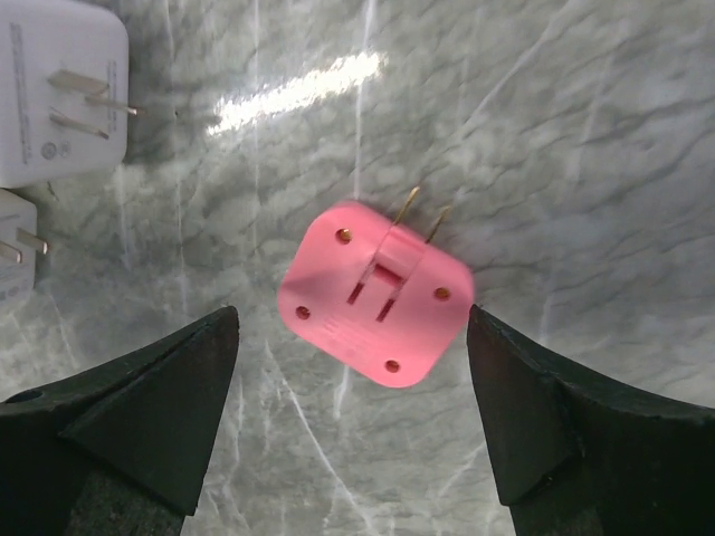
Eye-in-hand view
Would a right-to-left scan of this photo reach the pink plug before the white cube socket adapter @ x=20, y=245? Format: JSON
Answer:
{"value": "yes"}
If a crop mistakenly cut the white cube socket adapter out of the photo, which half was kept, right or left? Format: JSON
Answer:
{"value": "right"}
